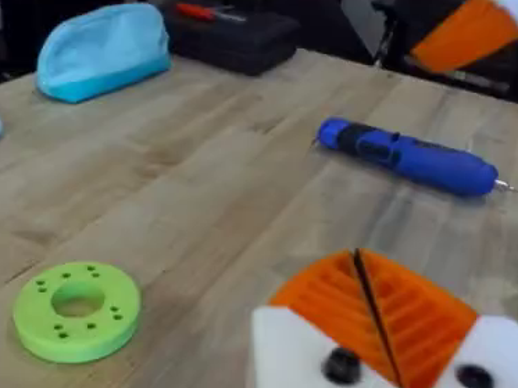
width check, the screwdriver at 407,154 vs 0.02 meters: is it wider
Yep.
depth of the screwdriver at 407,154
0.566 meters.
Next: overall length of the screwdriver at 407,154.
0.203 meters.
